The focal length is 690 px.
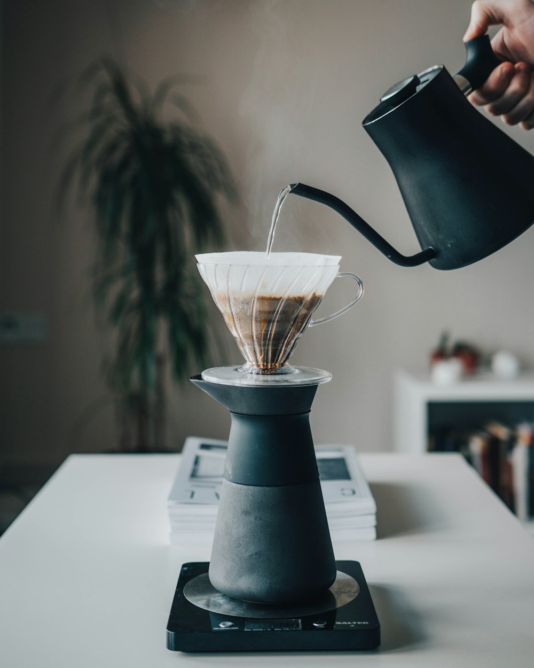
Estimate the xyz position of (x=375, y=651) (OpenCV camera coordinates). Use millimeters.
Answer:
(95, 278, 606)

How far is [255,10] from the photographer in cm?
292

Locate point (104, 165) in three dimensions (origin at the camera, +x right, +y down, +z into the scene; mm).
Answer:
(-597, -619, 2551)

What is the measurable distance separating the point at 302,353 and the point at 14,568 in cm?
223

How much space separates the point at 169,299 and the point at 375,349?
38.8 inches

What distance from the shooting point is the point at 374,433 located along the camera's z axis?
119 inches

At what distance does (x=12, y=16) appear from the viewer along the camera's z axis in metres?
2.85

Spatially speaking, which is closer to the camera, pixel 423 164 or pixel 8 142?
pixel 423 164

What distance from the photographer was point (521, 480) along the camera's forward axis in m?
2.50

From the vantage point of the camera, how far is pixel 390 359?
2.99 meters

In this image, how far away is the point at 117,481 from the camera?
3.84 feet

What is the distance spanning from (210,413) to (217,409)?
0.12 ft

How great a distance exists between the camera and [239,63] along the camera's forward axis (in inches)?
114

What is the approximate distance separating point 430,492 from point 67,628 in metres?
0.64

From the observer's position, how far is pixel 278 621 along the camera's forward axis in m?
0.62

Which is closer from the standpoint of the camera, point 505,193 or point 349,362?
point 505,193

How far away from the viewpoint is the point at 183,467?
108cm

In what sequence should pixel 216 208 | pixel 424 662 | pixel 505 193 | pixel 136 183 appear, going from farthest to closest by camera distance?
pixel 216 208 > pixel 136 183 > pixel 505 193 > pixel 424 662

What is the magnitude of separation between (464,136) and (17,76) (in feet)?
8.77

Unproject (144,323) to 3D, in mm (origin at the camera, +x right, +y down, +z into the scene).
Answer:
(-438, -39, 2475)

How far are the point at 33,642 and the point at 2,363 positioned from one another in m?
2.54

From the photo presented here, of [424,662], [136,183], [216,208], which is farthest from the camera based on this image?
[216,208]

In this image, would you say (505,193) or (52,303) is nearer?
(505,193)
